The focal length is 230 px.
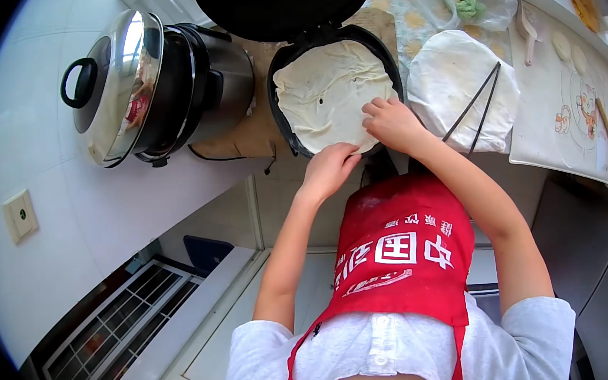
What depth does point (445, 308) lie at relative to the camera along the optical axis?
18.0 centimetres

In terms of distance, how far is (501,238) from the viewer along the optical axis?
0.749 feet

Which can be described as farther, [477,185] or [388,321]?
[477,185]

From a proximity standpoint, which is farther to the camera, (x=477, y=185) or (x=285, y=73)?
(x=285, y=73)

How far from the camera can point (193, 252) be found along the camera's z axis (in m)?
2.02

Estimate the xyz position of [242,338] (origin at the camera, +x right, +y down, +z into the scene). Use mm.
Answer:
(-93, 216, 274)

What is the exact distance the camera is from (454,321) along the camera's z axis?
0.16m

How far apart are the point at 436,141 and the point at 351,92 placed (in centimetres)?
21.8

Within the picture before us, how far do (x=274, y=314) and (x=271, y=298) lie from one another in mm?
29

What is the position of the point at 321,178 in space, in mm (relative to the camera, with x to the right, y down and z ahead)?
(29, -19, 385)

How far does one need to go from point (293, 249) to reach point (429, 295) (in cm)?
23.2

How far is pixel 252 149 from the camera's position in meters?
0.63

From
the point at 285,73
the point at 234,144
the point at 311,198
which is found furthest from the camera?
the point at 234,144

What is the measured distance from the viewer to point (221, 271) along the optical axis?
141.0cm

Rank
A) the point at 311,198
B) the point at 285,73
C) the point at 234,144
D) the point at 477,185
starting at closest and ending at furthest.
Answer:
the point at 477,185, the point at 311,198, the point at 285,73, the point at 234,144

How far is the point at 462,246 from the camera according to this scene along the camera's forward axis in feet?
1.30

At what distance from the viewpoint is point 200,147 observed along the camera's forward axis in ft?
2.14

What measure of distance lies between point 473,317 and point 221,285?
139.1 cm

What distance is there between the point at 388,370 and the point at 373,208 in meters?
0.51

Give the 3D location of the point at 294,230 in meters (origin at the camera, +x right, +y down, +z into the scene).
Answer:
(-0.017, 0.068, 0.381)

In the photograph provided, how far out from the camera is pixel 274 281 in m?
0.36

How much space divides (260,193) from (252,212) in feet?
0.52
